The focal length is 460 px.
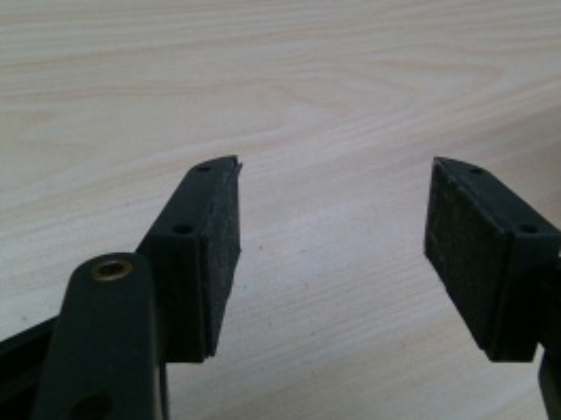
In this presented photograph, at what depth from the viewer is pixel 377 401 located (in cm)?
13.3

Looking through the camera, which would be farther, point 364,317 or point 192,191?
point 364,317

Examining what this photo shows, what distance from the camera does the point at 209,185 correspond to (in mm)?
97

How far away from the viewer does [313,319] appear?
0.145m

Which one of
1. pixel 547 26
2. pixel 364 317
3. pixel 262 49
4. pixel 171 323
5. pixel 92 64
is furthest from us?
pixel 547 26

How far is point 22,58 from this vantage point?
191 millimetres

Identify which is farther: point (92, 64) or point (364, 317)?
point (92, 64)

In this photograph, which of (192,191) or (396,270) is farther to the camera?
(396,270)

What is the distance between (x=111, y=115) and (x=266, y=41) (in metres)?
0.083

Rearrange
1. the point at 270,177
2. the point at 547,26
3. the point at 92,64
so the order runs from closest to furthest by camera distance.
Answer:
the point at 270,177, the point at 92,64, the point at 547,26

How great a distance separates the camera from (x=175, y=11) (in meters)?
0.222

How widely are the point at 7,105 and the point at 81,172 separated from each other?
44mm

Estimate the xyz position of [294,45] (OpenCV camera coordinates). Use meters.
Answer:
(0.007, -0.080, 0.220)

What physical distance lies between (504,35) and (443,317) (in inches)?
7.32

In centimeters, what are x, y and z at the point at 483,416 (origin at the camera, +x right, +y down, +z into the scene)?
(6.0, 6.1, 13.4)

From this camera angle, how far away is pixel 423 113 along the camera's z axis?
20.5 cm

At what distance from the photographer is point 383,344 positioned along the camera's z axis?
0.469 feet

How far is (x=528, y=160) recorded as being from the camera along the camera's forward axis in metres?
0.199

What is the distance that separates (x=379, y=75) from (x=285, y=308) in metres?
0.127

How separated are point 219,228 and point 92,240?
0.252 feet

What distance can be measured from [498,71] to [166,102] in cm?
16.8

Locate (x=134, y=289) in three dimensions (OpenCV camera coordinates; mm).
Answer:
(-22, 12, 71)

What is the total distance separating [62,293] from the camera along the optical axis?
139mm
